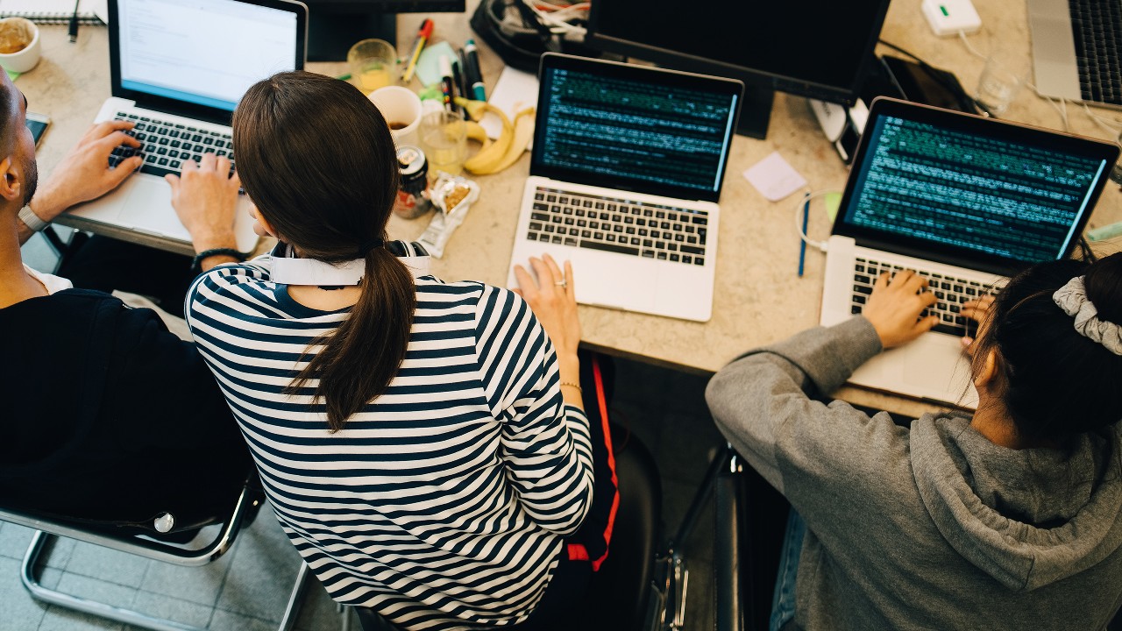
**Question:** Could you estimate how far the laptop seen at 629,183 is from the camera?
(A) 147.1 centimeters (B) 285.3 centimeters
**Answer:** A

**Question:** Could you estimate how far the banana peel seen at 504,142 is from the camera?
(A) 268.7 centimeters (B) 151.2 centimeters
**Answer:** B

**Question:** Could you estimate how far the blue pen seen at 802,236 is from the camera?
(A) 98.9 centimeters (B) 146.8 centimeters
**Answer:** B

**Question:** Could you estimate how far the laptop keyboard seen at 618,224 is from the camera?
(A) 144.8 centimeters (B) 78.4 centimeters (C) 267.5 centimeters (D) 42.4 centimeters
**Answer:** A

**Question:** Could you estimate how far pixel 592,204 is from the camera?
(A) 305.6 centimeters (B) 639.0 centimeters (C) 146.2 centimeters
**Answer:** C

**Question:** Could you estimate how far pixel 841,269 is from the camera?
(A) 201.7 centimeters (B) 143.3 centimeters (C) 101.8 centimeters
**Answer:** B

